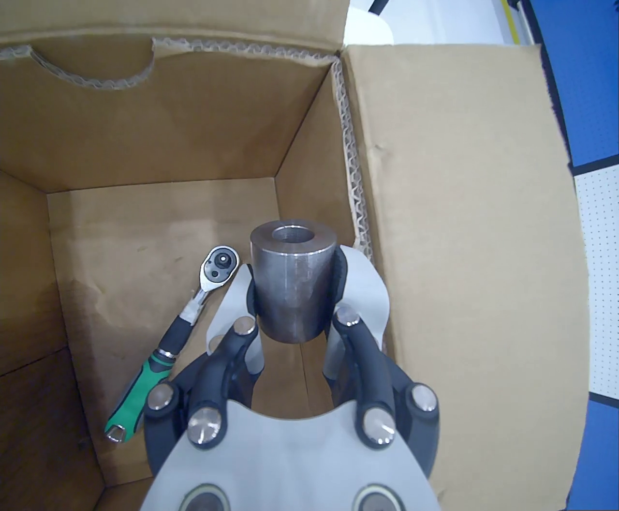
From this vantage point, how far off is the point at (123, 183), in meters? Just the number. 0.209
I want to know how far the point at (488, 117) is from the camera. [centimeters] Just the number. 12.1
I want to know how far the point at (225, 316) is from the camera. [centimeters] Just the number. 9.1
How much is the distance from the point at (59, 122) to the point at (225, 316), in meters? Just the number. 0.150
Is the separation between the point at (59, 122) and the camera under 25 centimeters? Yes
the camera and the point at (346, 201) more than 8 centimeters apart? Yes
